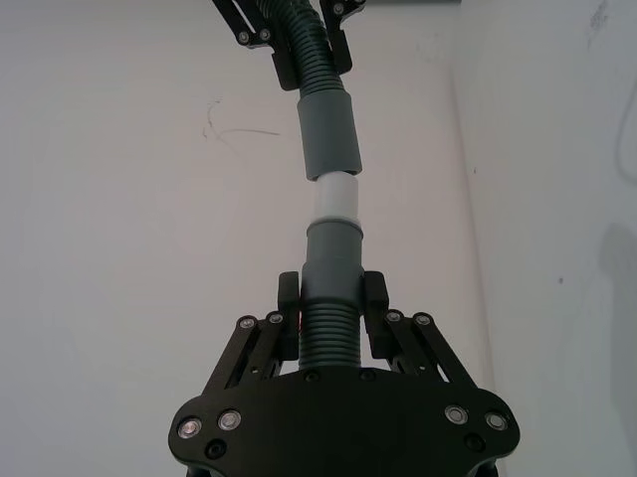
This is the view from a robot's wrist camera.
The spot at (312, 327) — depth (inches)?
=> 6.1 inches
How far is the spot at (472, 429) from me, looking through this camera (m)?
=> 0.098 meters
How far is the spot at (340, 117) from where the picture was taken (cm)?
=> 18.9 centimeters
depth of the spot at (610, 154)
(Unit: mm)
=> 206 millimeters
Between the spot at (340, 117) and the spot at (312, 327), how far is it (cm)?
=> 10.0 centimeters
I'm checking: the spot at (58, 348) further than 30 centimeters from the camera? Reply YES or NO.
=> YES
